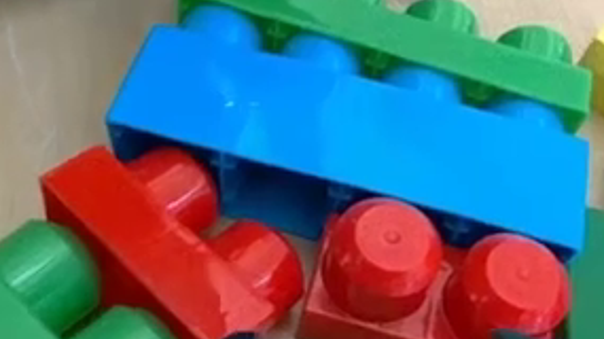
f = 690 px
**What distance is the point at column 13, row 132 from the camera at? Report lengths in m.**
0.211 m

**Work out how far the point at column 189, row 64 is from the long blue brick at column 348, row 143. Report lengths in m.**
0.049 m

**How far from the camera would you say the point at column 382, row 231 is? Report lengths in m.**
0.160 m

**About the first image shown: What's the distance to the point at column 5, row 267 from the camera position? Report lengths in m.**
0.156 m

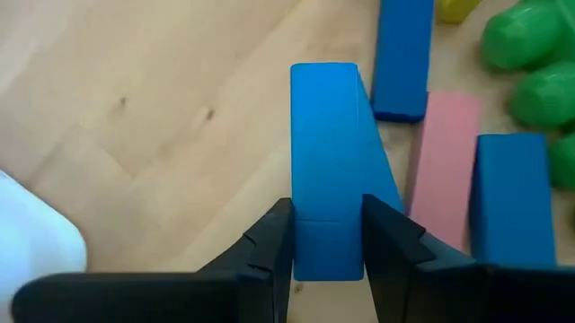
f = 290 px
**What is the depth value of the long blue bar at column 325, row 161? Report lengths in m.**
0.098 m

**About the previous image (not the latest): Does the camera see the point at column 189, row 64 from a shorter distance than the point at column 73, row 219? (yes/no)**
no

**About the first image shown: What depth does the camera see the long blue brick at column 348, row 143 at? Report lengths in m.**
0.183 m

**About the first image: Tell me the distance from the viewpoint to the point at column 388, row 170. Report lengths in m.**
0.180 m

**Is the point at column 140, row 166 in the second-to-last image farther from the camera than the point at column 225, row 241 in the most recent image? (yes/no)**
yes

